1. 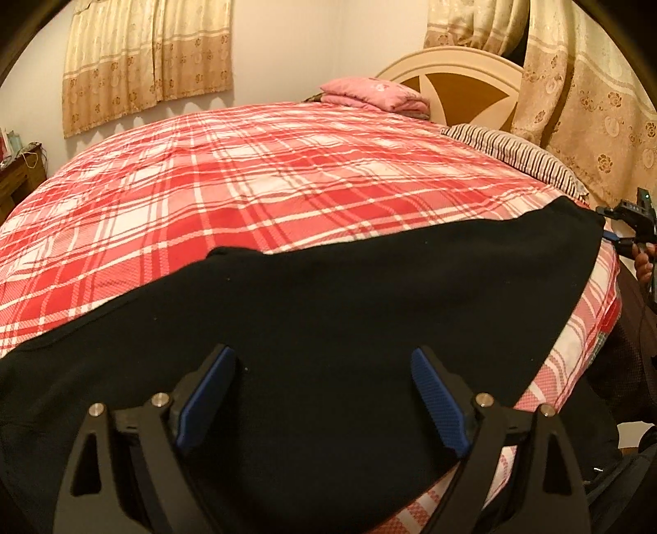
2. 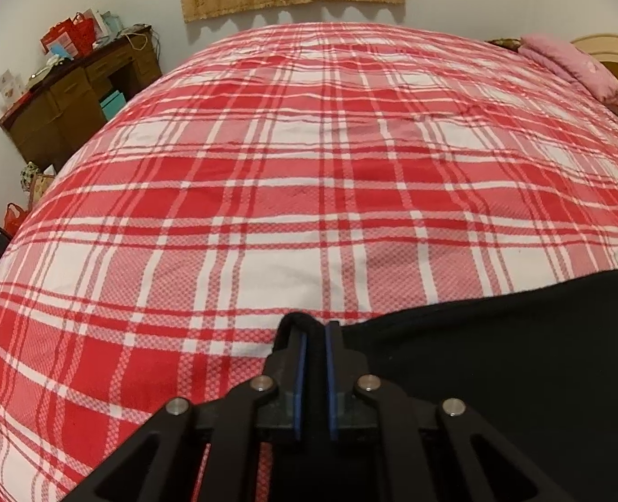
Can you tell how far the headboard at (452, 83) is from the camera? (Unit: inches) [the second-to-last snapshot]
35.2
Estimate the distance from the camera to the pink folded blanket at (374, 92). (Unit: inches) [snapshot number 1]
38.3
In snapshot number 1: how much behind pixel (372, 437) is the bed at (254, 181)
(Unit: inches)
6.9
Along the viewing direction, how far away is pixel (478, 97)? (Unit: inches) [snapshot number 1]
31.8
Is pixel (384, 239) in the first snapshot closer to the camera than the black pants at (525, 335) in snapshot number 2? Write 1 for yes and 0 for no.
0
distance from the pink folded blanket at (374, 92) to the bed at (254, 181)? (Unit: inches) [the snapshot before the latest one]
44.5
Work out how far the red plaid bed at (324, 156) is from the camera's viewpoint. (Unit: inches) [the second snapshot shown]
8.0
